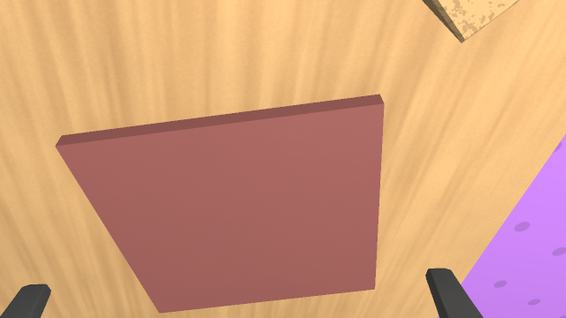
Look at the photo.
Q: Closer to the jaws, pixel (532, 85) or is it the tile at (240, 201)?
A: tile at (240, 201)
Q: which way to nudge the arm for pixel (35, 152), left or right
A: left
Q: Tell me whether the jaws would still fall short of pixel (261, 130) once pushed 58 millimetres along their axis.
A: no
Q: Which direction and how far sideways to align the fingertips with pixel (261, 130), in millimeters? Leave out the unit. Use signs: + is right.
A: 7
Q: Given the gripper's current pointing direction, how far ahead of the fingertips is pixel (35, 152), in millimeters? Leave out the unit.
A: 37
